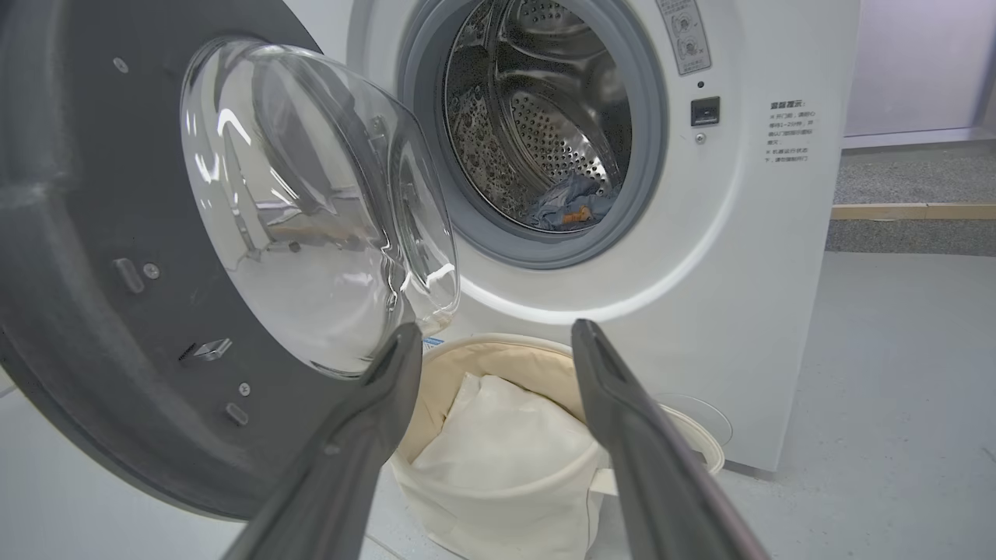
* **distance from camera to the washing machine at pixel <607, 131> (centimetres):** 75
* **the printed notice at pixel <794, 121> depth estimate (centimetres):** 29
